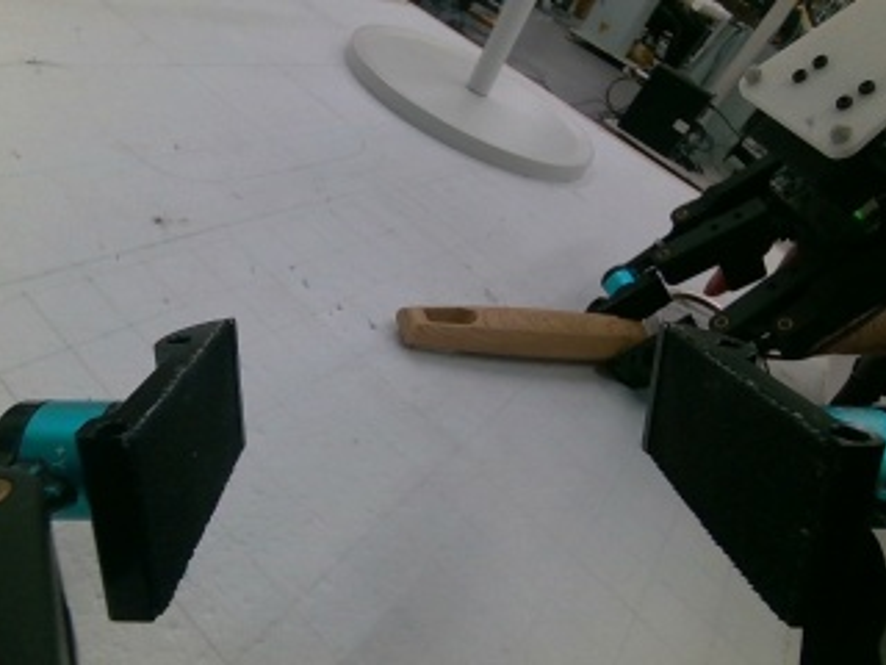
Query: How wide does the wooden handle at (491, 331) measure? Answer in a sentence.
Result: The real-world width of the wooden handle at (491, 331) is close to 0.019 metres.
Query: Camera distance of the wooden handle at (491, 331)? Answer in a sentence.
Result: The camera's distance to the wooden handle at (491, 331) comes out to 0.239 metres.
